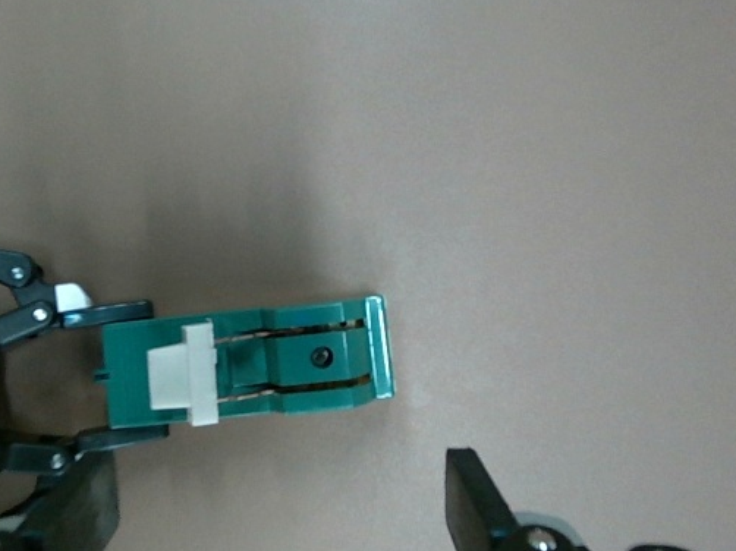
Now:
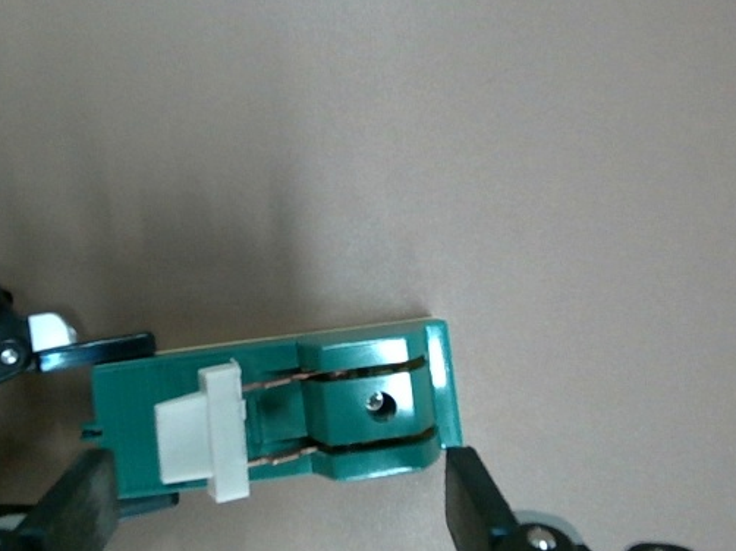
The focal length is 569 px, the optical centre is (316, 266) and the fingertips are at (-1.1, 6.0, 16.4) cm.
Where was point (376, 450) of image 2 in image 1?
[317, 391]
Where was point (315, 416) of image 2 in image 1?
[272, 365]
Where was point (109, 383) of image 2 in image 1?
[115, 337]
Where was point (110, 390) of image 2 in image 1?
[116, 342]
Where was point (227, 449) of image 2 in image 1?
[202, 386]
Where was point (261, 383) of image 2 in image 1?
[230, 337]
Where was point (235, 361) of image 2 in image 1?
[210, 320]
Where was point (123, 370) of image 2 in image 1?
[127, 327]
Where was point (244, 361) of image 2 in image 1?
[219, 322]
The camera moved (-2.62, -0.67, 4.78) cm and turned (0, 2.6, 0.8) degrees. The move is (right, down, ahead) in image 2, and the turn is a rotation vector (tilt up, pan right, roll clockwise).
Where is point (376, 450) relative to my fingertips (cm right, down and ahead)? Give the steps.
Same point in image 1: (317, 391)
Lens distortion: small
Without the rotation = (317, 391) rotated by (0, -2.6, -0.8) degrees = (293, 391)
Parallax in x = 293 - 376 = -83 px
Pixels from centre = 293 - 316 = -23 px
Depth = (focal length · move right - pixels from centre · move ahead) / parallax = (569 · (-2.62) - (-23) · 4.78) / (-83) = (-1490.78 - (-109.94)) / (-83) = -1380.84 / (-83) = 16.6 cm
Right of the camera = (x - centre x) · depth / focal length = (376 - 316) · 16.6 / 569 = 1.8 cm
Down from the camera = (y - centre y) · depth / focal length = (450 - 266) · 16.6 / 569 = 5.4 cm
From the fingertips = (right, down, depth) - fingertips = (1.8, 5.4, 16.6) - (-1.1, 6.0, 16.4) = (2.9, -0.6, 0.2) cm
Would the fingertips close on that exact spot? maybe
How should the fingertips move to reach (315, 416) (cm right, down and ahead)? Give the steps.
Same point in image 1: (272, 365)
Lens distortion: small
Without the rotation = (272, 365) rotated by (0, -2.6, -0.8) degrees = (247, 366)
Parallax in x = 247 - 315 = -68 px
Pixels from centre = 247 - 316 = -69 px
Depth = (focal length · move right - pixels from centre · move ahead) / parallax = (569 · (-2.62) - (-69) · 4.78) / (-68) = (-1490.78 - (-329.82)) / (-68) = -1160.96 / (-68) = 17.1 cm
Right of the camera = (x - centre x) · depth / focal length = (315 - 316) · 17.1 / 569 = 0.0 cm
Down from the camera = (y - centre y) · depth / focal length = (416 - 266) · 17.1 / 569 = 4.5 cm
From the fingertips = (right, down, depth) - fingertips = (0.0, 4.5, 17.1) - (-1.1, 6.0, 16.4) = (1.1, -1.5, 0.7) cm
Would the fingertips close on that exact spot? maybe
